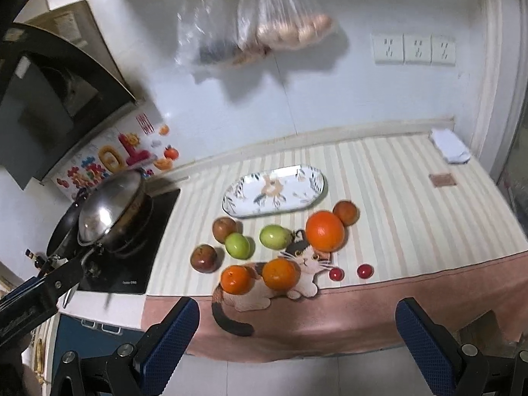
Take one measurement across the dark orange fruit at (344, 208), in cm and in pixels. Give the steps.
True size: about 5.9 cm
Endpoints: (338, 201), (355, 222)
Size in the image = sqrt((355 - 338)^2 + (222 - 201)^2) = 27 px
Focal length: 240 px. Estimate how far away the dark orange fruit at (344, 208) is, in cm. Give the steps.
Depth = focal length * true size / size in the image = 240 * 5.9 / 27 = 52.4 cm
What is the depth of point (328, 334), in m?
0.403
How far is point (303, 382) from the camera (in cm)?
98.2
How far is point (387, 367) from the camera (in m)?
0.937
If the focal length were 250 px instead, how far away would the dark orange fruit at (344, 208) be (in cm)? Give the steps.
Depth = focal length * true size / size in the image = 250 * 5.9 / 27 = 54.6 cm
